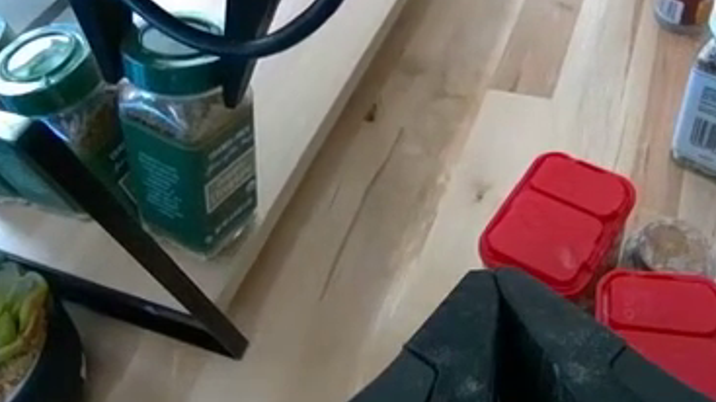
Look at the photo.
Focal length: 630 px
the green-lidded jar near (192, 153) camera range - 26.6 centimeters
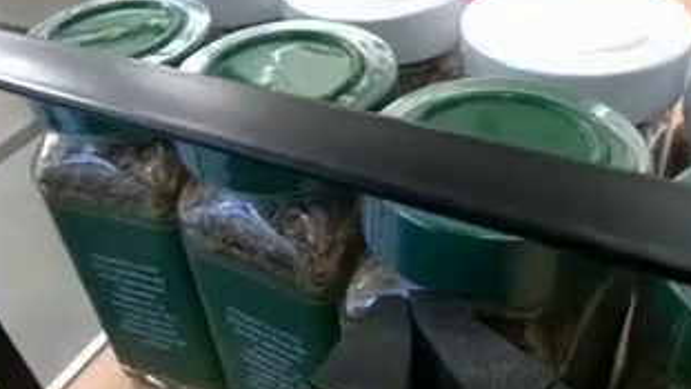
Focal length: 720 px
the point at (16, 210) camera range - 173.1 centimeters
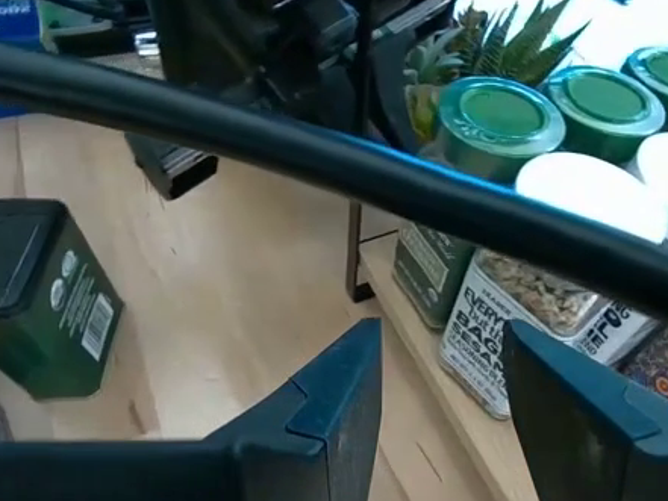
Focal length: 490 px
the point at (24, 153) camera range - 36.6 centimeters
